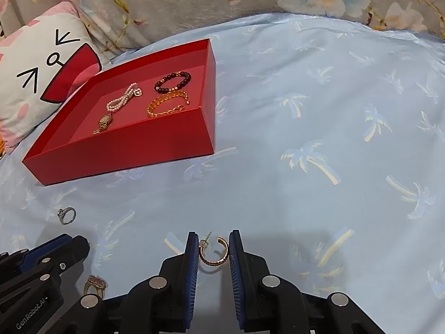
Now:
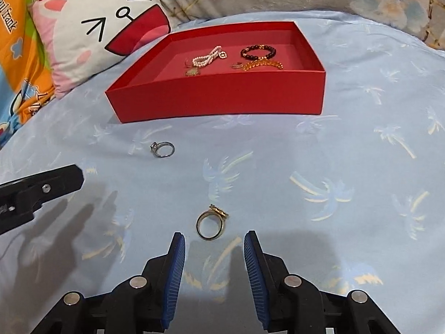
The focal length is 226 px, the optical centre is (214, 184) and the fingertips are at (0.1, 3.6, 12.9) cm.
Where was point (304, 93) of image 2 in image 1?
[190, 134]
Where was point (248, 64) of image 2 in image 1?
[155, 100]
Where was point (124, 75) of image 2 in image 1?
[38, 141]
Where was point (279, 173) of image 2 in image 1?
[155, 236]
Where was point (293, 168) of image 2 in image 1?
[169, 228]
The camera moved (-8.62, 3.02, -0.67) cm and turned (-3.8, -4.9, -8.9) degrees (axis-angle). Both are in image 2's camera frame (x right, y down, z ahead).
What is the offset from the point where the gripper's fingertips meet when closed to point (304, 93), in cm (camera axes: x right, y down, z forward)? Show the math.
Match in image 1: (190, 134)
Lens distortion: too large to triangulate
Estimated depth ≈ 19.0 cm
Right of the camera ≈ 8.6 cm
Down from the camera ≈ -8.7 cm
From the fingertips = (right, down, depth) − fingertips = (8.6, -8.7, 19.0) − (0.1, 3.6, 12.9) = (8.5, -12.3, 6.1) cm
Between the fingers? no
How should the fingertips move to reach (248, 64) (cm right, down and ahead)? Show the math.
Match in image 1: (155, 100)
Lens distortion: too large to triangulate
Estimated depth ≈ 28.9 cm
Right of the camera ≈ 4.9 cm
Down from the camera ≈ -17.2 cm
From the fingertips = (right, down, depth) − fingertips = (4.9, -17.2, 28.9) − (0.1, 3.6, 12.9) = (4.8, -20.8, 16.0) cm
Between the fingers? no
